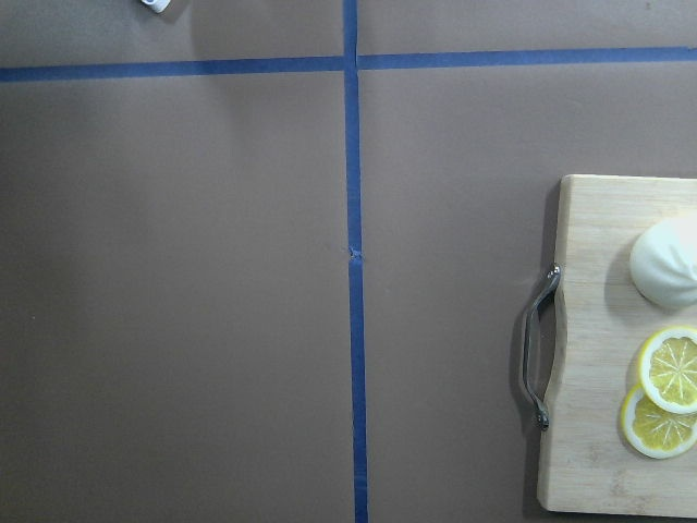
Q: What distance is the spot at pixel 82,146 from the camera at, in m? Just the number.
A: 0.364
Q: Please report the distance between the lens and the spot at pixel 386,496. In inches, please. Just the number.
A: 14.9
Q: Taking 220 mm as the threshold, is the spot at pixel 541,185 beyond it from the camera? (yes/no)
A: yes
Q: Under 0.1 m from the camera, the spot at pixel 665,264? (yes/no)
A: no
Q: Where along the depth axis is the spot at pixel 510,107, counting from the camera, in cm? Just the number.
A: 35.5
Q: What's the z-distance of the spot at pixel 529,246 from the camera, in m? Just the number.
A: 0.362
